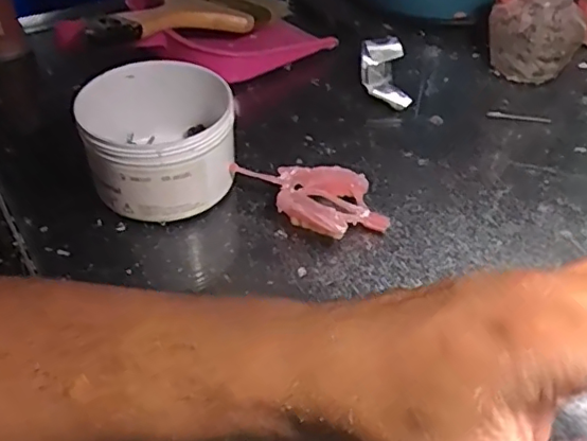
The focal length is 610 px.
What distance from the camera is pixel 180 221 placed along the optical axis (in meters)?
0.38

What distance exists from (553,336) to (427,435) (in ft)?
0.15

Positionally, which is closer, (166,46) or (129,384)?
(129,384)

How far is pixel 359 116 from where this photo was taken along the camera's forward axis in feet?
1.52

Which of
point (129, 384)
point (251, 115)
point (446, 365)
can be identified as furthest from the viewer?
point (251, 115)

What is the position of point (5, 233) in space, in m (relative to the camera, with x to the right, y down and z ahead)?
(-0.173, 0.008, 0.368)

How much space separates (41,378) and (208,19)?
1.080 feet

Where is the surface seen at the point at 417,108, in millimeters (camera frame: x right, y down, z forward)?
(96, -86, 473)

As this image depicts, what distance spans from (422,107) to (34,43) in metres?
0.32

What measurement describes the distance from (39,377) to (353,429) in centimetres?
11.9

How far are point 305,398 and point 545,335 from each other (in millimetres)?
79

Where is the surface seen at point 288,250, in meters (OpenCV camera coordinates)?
(-0.003, 0.018, 0.363)

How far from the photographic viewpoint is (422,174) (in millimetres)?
416

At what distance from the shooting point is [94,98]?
0.38m

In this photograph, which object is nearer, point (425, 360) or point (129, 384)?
point (425, 360)

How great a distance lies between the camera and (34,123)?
474 millimetres

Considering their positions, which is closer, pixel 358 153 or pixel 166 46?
pixel 358 153

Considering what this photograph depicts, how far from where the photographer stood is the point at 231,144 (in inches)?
14.67

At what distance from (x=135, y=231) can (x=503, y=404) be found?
0.846 feet

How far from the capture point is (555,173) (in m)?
0.42

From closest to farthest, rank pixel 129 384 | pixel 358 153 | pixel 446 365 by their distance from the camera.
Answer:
pixel 446 365, pixel 129 384, pixel 358 153

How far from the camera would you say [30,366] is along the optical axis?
23.1 cm

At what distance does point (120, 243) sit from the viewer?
371 millimetres
